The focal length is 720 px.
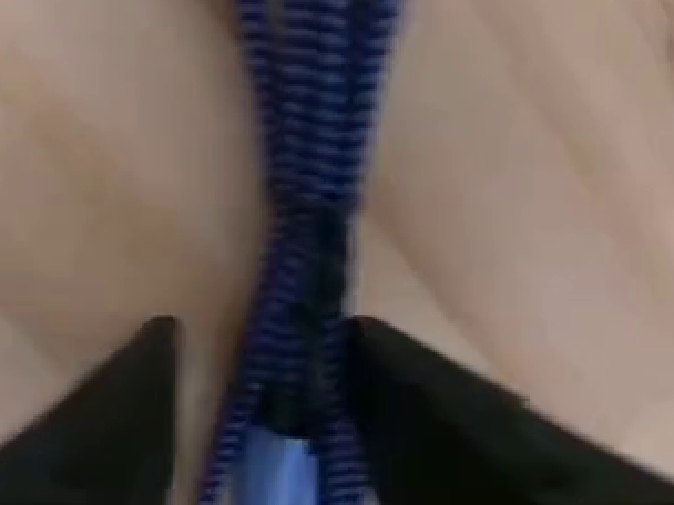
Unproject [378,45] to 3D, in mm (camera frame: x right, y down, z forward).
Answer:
(5, -29, 100)

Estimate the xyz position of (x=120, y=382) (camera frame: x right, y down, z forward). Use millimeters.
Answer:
(-24, 14, 77)

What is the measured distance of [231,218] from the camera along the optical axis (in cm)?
10.9

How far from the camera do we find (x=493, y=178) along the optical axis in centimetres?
12.1

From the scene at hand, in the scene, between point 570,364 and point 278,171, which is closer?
point 278,171

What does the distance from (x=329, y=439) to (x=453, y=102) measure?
5.5 centimetres

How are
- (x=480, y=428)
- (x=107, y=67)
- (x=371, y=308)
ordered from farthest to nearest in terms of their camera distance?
(x=371, y=308) → (x=107, y=67) → (x=480, y=428)

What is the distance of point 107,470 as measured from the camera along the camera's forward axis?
5.9 centimetres

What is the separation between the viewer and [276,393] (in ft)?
0.357

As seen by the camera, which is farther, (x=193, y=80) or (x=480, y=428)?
(x=193, y=80)

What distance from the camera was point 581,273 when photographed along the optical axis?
131 millimetres

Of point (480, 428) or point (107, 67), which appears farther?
point (107, 67)

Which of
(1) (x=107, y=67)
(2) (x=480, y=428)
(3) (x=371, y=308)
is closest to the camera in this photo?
(2) (x=480, y=428)

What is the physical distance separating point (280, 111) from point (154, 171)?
0.069 ft

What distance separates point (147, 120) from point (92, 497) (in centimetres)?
6.1

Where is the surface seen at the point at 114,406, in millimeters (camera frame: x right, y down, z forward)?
(-23, 16, 71)

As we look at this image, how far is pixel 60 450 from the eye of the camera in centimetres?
6.1

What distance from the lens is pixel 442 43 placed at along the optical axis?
0.366ft

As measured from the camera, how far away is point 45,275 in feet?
0.338

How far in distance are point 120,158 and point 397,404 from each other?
5.1 cm

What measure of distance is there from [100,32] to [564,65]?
0.235 ft

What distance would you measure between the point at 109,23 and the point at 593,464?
7.8 centimetres

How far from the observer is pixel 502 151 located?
0.120 meters
